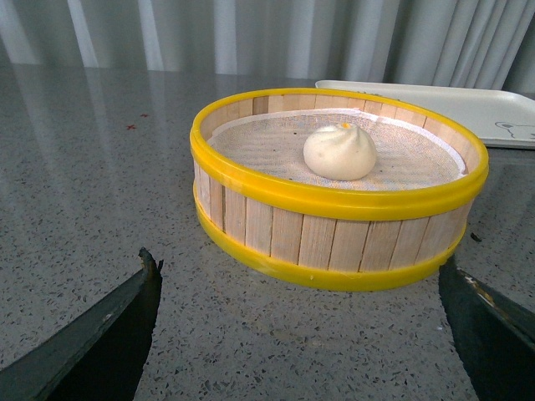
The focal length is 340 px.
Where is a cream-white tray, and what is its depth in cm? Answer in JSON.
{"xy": [507, 114], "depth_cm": 55.7}
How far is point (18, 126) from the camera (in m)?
0.400
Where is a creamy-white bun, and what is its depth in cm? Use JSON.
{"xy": [338, 152], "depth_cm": 25.1}
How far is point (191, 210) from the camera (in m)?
0.265
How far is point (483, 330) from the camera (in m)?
0.081
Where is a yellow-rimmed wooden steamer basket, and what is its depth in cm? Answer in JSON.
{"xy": [313, 236], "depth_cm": 18.3}
